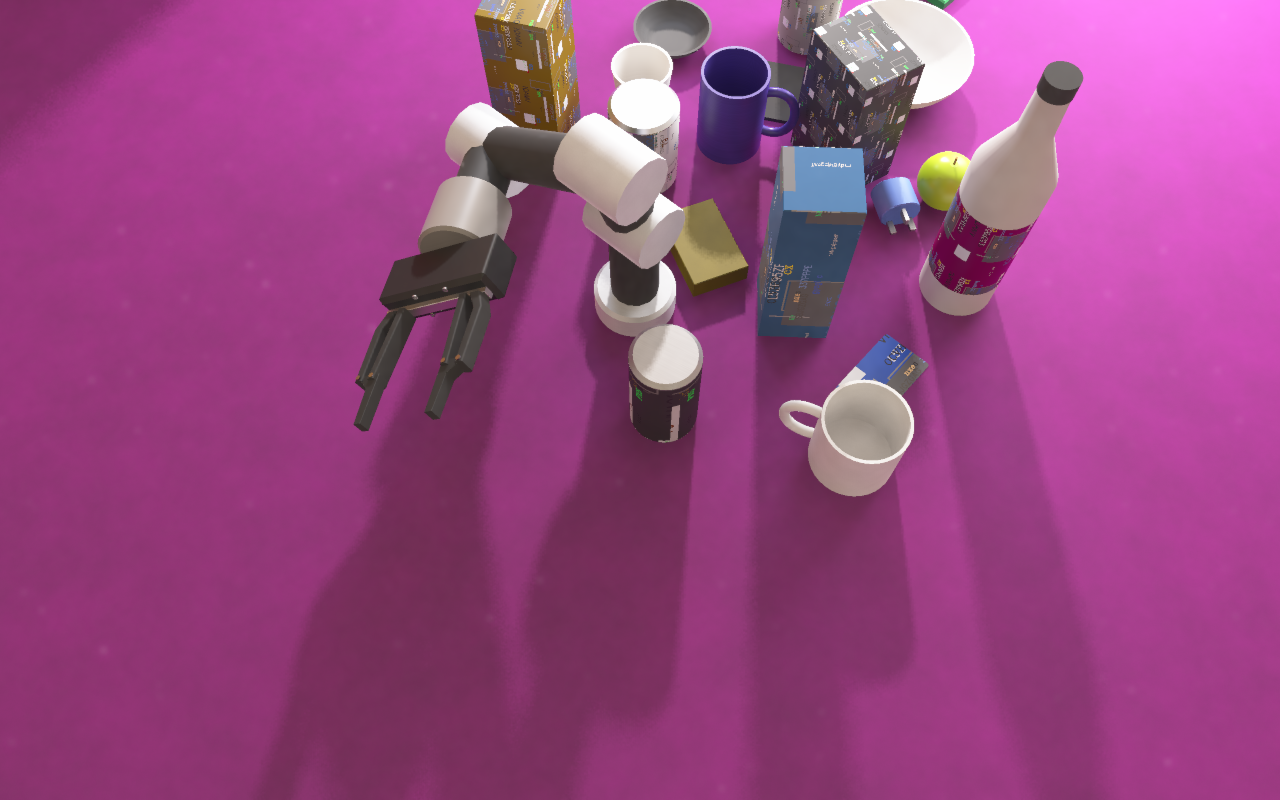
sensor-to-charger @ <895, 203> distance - 1050 mm
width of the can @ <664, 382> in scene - 62 mm
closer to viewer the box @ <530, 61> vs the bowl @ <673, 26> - the box
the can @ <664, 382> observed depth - 863 mm
